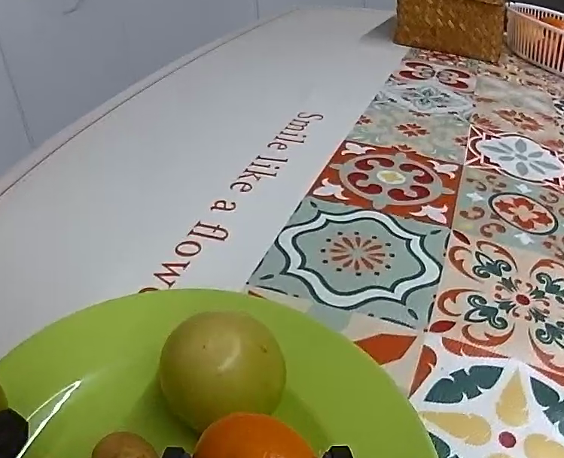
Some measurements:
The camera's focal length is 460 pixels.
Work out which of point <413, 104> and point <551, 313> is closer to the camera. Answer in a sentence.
In this photo, of point <413, 104> and point <551, 313>, the one closer to the camera is point <551, 313>.
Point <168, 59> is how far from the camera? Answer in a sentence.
In this image, the depth of point <168, 59> is roughly 132.8 cm.
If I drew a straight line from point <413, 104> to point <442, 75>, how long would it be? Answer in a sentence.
The distance from point <413, 104> to point <442, 75> is 12.2 cm.
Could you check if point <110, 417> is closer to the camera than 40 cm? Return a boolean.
True
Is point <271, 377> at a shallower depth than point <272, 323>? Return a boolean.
True
